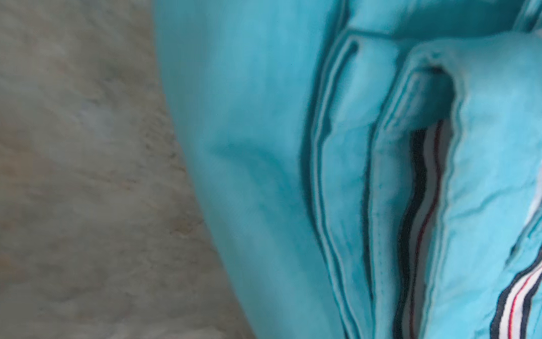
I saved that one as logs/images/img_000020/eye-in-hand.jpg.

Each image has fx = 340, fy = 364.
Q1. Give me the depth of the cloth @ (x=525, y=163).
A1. 6.5 cm.

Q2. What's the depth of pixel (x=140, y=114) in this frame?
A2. 7.8 cm.

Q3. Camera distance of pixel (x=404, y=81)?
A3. 6.4 cm.

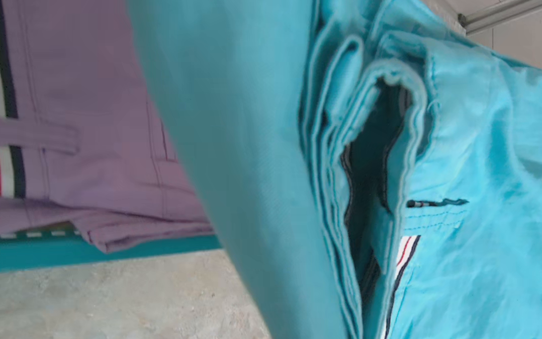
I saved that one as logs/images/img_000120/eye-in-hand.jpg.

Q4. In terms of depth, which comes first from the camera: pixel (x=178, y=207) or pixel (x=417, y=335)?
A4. Pixel (x=417, y=335).

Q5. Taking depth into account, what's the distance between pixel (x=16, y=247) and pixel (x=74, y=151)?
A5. 5.3 cm.

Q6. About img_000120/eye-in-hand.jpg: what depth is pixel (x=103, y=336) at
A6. 31.2 cm.

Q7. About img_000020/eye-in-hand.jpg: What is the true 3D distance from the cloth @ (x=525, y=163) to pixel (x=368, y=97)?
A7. 3.8 cm.

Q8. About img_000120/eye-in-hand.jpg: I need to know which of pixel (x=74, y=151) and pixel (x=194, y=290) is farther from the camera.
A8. Pixel (x=194, y=290).

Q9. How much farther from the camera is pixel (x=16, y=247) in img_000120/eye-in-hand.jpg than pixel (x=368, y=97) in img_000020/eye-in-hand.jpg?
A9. 13.3 cm.

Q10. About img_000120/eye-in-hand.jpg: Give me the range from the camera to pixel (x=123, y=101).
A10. 24.0 cm.

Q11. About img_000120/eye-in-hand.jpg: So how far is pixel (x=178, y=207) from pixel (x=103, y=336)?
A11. 15.6 cm.

